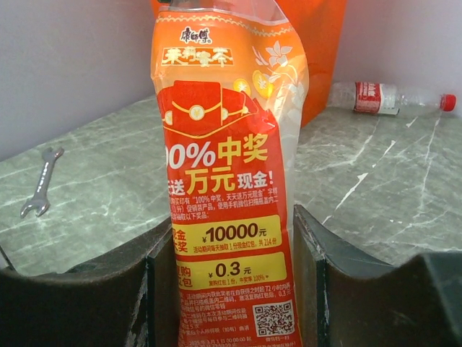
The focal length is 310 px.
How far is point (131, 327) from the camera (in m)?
0.072
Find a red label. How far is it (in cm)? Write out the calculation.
Pixel: (367, 90)
Opposite edges: (367, 112), (369, 83)
Apparent span = sqrt((369 - 367)^2 + (112 - 83)^2) = 29 px
Physical span ≈ 5.7 cm
Distance from the camera = focal length * physical span / apparent span = 310 * 5.7 / 29 = 60.9 cm
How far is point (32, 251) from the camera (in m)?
0.395
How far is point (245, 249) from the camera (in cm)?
10.1
